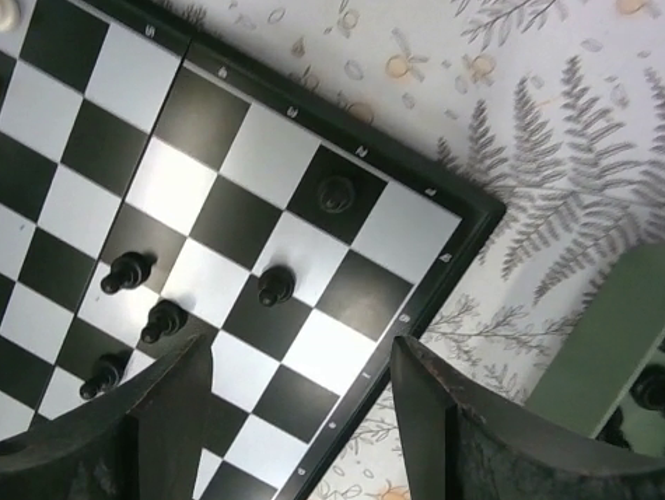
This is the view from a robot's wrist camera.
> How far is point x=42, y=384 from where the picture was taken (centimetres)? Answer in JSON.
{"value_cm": 26.4}
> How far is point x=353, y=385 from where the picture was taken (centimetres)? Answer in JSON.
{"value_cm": 24.8}
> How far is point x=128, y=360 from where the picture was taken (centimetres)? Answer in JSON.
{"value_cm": 25.5}
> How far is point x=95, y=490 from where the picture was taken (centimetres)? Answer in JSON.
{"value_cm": 6.8}
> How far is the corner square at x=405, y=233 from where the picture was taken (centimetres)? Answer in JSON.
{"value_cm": 22.8}
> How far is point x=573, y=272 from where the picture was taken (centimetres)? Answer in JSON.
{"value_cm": 24.2}
